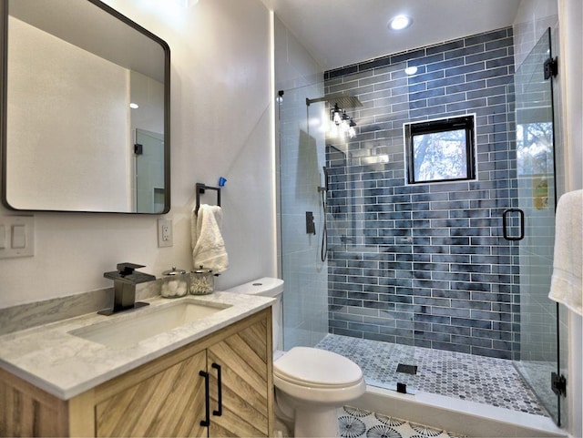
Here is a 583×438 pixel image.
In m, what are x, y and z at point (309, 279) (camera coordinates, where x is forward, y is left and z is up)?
(2.71, -0.16, -0.53)

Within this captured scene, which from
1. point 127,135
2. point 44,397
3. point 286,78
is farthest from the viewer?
point 286,78

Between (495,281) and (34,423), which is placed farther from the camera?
(495,281)

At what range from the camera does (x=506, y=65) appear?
259 centimetres

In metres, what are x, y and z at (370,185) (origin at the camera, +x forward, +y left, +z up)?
(2.83, -0.73, 0.31)

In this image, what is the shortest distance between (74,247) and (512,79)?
327cm

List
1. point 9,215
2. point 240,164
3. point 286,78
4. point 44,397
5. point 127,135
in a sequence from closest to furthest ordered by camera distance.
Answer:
point 44,397 → point 9,215 → point 127,135 → point 240,164 → point 286,78

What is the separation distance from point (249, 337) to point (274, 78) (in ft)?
6.43

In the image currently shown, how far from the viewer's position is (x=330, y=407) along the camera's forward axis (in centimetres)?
149

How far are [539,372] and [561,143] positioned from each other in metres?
1.43

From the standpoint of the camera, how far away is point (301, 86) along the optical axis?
264 cm

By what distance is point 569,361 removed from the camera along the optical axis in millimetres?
1549

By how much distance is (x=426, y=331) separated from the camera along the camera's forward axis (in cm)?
283

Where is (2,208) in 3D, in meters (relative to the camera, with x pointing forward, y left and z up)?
(0.93, 0.88, 0.03)

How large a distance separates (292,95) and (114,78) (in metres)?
1.56

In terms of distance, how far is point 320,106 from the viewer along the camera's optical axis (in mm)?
2732

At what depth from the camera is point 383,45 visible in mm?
2768

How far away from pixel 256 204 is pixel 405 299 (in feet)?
5.39

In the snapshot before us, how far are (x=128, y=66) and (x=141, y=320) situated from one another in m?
1.06

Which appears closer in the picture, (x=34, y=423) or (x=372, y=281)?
(x=34, y=423)

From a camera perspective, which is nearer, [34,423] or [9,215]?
[34,423]

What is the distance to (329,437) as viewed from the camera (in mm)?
1545

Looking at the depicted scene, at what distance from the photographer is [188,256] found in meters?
1.54
